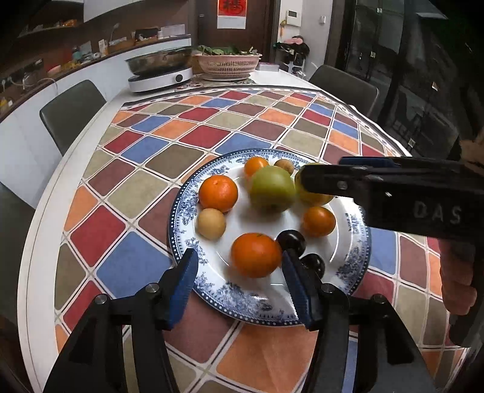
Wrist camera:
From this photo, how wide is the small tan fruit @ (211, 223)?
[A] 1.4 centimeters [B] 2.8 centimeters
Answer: [B]
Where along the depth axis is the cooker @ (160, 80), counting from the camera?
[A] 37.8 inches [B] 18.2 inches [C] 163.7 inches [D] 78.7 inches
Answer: [B]
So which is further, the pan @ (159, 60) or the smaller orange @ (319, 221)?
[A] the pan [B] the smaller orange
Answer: [A]
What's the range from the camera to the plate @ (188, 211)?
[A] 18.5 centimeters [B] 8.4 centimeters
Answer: [A]
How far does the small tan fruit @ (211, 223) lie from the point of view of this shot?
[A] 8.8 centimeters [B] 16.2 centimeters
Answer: [B]
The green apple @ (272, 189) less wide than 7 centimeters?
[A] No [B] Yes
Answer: [B]
